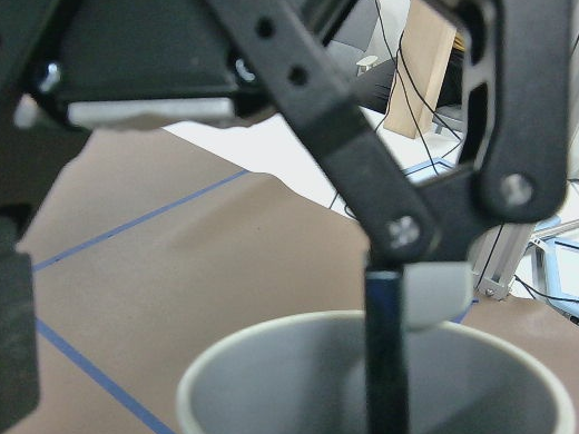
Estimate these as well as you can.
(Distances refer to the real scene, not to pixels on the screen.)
<question>Checking: how far is the point at (x=356, y=215) from the point at (x=158, y=23)?</question>
<answer>~5.0 cm</answer>
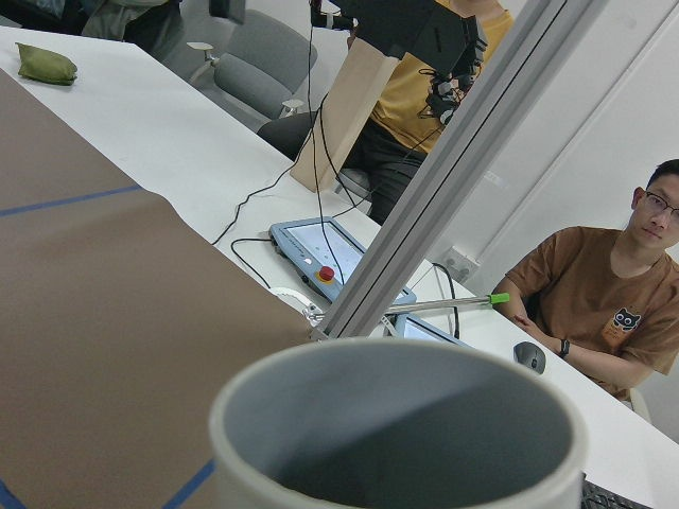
<question>Checking: how far is the point at (x=621, y=386) from the point at (x=11, y=222)?</question>
<answer>~153.3 cm</answer>
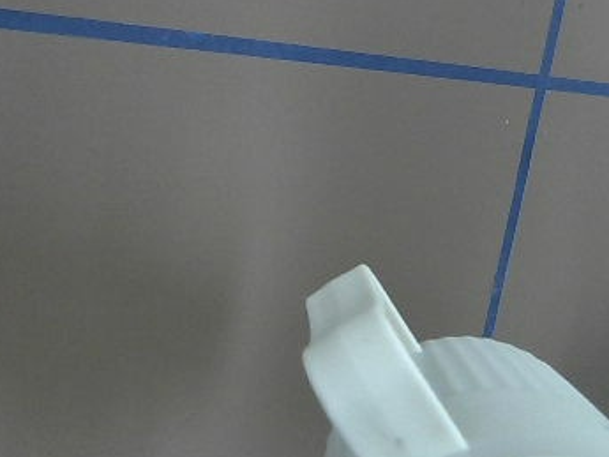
<question>Checking: how far is the point at (x=496, y=138) from the point at (x=218, y=82)?</question>
<answer>~21.9 cm</answer>
